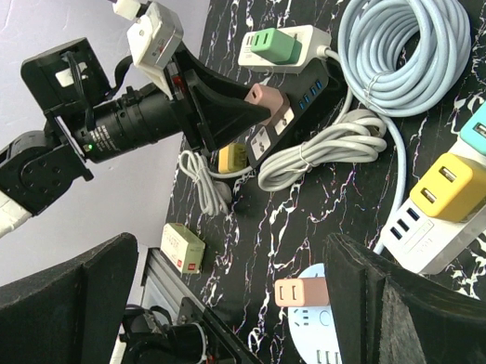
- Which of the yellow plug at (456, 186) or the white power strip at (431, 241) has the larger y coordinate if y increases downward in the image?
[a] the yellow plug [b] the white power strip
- b
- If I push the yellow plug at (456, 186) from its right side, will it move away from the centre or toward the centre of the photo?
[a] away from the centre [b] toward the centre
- b
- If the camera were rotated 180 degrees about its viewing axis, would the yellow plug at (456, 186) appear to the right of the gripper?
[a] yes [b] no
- b
